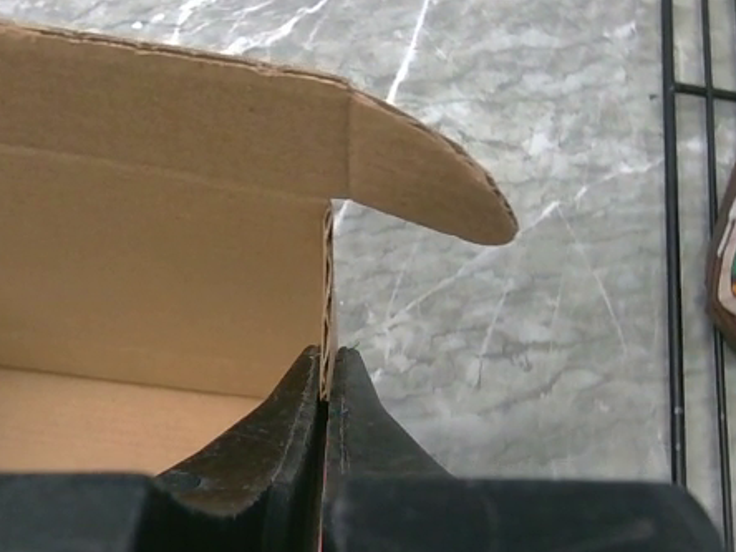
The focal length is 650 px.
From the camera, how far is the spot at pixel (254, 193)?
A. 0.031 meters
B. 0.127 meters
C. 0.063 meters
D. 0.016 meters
B.
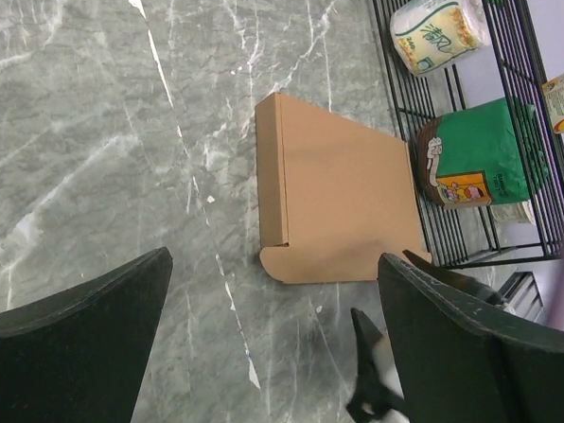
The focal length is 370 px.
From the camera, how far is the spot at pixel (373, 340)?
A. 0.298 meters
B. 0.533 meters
A.
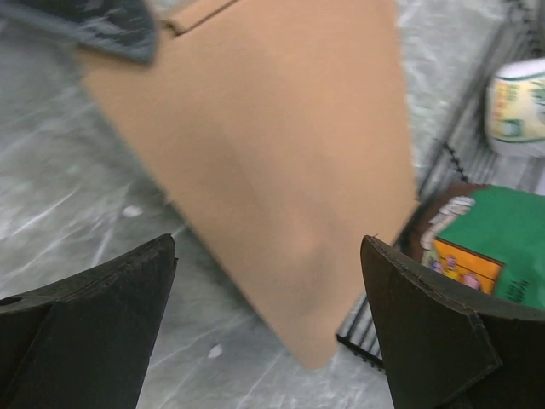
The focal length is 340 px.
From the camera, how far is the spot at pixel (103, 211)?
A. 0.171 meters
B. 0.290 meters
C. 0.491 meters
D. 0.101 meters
A.
